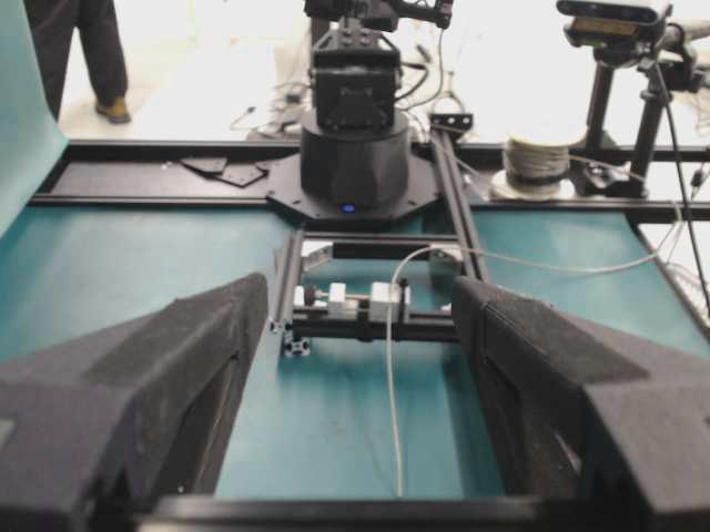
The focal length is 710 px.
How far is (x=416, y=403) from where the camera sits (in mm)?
538

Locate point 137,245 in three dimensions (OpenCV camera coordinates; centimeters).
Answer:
(-21.4, -1.7, 73.4)

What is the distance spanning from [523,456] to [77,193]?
787 millimetres

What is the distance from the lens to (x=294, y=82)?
2790 millimetres

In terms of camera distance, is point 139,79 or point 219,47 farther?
point 219,47

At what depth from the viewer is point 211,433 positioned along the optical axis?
14.3 cm

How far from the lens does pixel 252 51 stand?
135.52 inches

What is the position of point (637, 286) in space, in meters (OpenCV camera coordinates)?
(0.284, 0.024, 0.680)

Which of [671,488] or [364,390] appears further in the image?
[364,390]

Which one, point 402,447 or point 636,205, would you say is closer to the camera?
point 402,447

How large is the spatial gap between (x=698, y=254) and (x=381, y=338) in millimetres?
323

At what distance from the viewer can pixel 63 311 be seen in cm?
63.3

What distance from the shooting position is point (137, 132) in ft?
8.481

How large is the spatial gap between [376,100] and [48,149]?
1.347 feet

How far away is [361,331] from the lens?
0.568 meters

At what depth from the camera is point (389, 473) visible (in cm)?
48.0

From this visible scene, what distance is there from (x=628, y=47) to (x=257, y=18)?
9.609 ft

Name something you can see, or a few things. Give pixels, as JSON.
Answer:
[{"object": "wire", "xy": [392, 389]}]
